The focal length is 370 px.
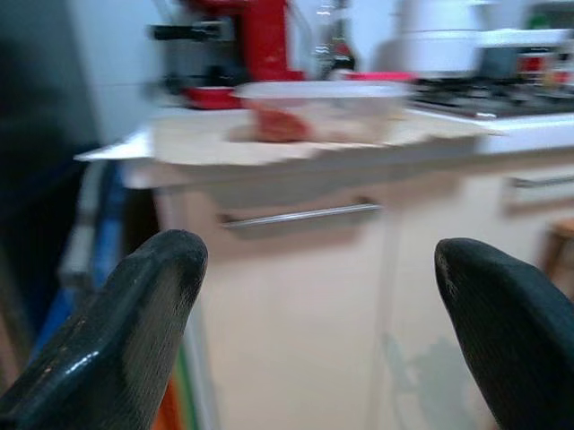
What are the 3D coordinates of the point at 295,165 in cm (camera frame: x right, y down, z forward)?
(0.7, -6.0, 43.6)

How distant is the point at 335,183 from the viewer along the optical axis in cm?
47.3

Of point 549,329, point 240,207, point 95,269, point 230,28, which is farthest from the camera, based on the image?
point 230,28

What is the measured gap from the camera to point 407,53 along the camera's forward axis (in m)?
0.841

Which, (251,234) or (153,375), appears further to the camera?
(251,234)

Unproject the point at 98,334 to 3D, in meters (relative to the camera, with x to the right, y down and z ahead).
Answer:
(-0.030, 0.019, 0.058)

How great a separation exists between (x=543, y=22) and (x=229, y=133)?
887 millimetres

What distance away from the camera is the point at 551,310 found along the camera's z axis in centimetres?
6.3

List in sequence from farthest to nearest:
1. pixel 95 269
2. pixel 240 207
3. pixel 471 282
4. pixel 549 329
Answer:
pixel 240 207
pixel 95 269
pixel 471 282
pixel 549 329

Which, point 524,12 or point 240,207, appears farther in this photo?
point 524,12

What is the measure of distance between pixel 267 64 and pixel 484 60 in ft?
1.792

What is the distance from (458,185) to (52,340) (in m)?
0.557

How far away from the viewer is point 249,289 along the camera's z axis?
505 millimetres

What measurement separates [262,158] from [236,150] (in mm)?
40

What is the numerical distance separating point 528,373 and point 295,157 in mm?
336

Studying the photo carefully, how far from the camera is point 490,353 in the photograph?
75 millimetres

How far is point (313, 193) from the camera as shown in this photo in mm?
469

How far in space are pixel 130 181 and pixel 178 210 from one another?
0.065 meters

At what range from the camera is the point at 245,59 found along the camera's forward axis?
0.783m

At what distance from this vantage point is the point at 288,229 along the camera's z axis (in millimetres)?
481

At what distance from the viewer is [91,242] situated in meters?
0.394

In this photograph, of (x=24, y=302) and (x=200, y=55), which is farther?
(x=200, y=55)

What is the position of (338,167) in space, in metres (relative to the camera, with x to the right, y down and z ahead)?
(0.061, -0.059, 0.455)
